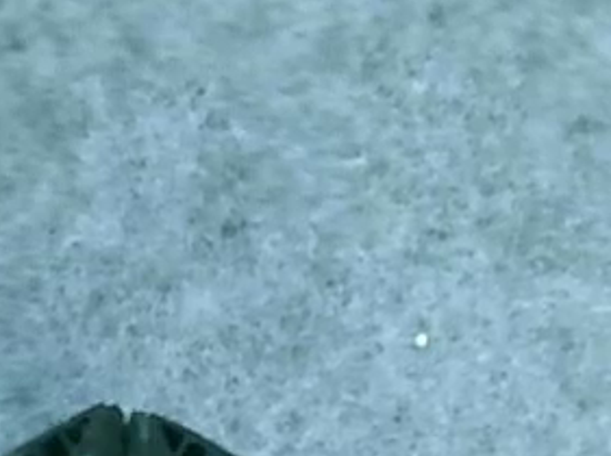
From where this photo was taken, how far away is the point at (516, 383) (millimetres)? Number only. 176
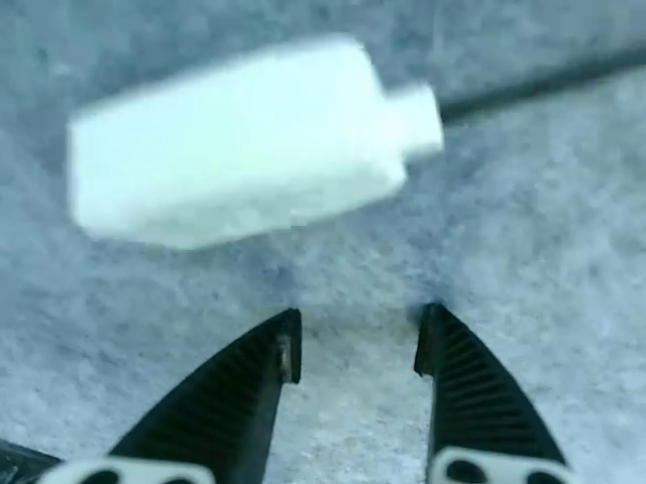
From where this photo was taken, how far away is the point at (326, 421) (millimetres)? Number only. 159
